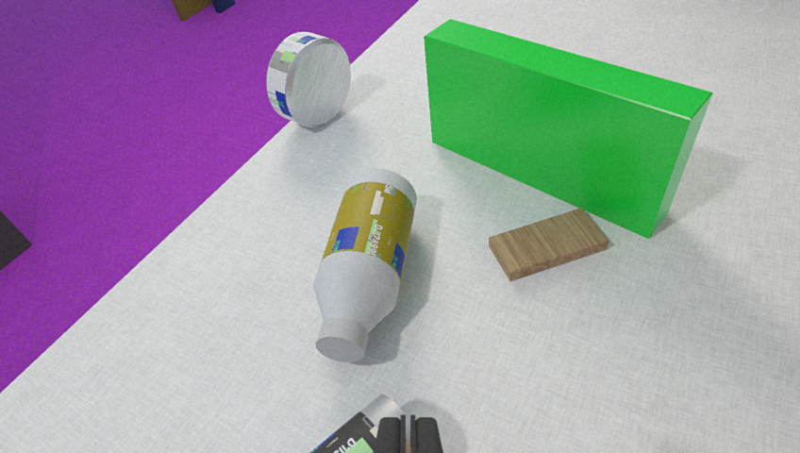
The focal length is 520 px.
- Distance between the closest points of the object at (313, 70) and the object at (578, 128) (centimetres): 10.7cm
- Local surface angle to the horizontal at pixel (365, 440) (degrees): 2°
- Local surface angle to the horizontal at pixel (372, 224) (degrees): 17°
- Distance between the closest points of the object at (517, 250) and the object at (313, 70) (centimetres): 21.9cm
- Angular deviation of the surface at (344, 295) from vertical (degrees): 61°
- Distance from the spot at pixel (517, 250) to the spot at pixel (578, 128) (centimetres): 9.5cm
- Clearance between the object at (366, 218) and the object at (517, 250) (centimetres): 5.7cm
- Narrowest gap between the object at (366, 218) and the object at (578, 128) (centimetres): 8.4cm
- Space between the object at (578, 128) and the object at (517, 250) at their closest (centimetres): 0.8cm
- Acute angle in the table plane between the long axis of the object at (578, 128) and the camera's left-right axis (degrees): 42°
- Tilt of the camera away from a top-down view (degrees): 44°
